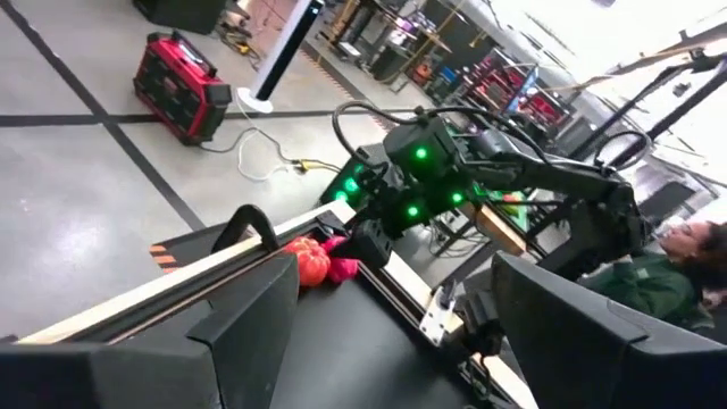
Given the spot at x=476, y=364 and the spot at x=445, y=197, return the one closer to the camera.
Answer: the spot at x=445, y=197
Could you work out the distance between the spot at x=315, y=191 and the spot at x=476, y=364?
Answer: Roughly 1953 mm.
Depth reading at the spot at x=266, y=335?
Answer: That's 79 mm.
How far away does the spot at x=315, y=191 sit from the point where this was shot?
Answer: The camera is 2541 mm from the spot at x=315, y=191.
Tell me how far into the scene the spot at x=450, y=241 sits, measured from the camera.
Answer: It's roughly 2810 mm from the lens.
Figure out whether the spot at x=122, y=188 or the spot at x=424, y=350 is nearer the camera.
Answer: The spot at x=424, y=350 is the nearer one.
